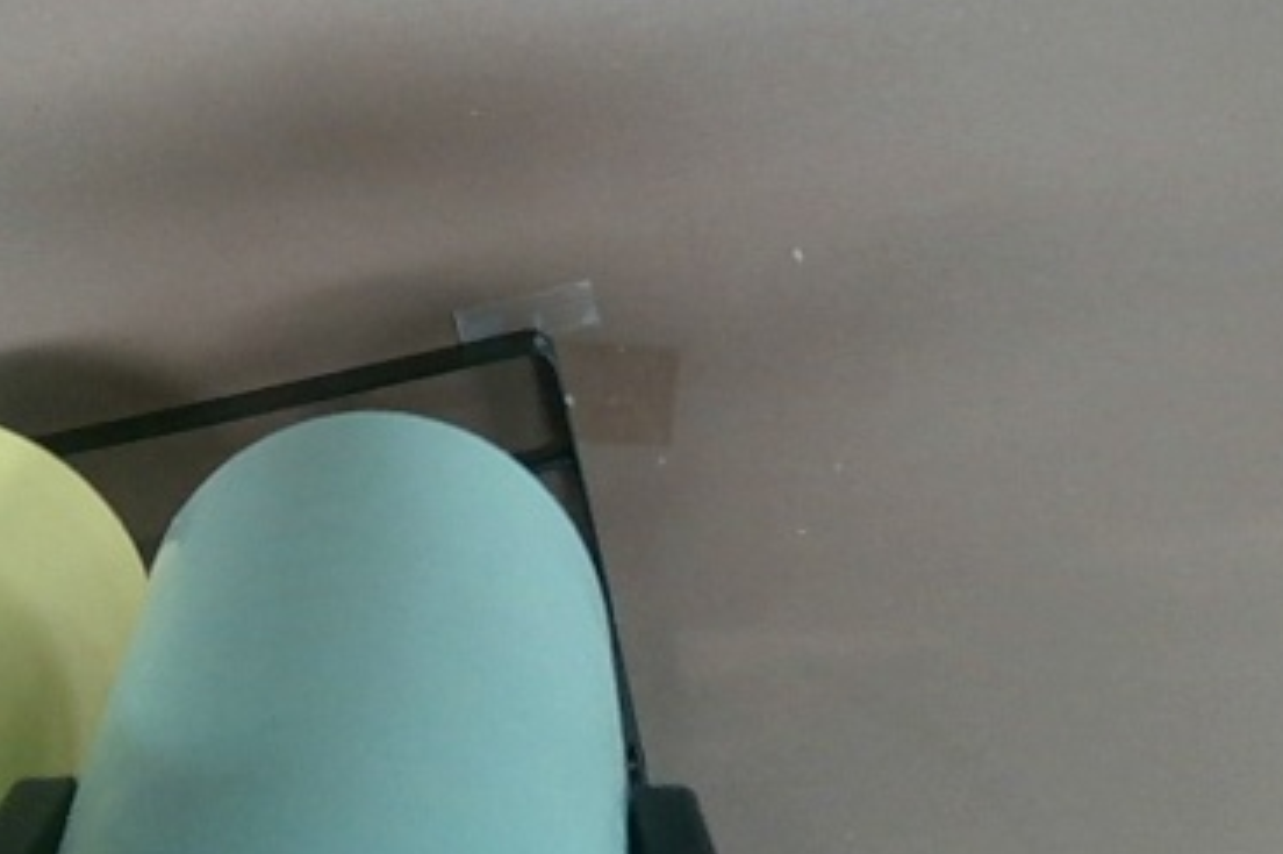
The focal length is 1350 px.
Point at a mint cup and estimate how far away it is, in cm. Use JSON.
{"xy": [332, 810], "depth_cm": 12.1}
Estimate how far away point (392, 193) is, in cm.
28.4
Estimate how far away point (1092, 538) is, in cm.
30.3
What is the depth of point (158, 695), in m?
0.14
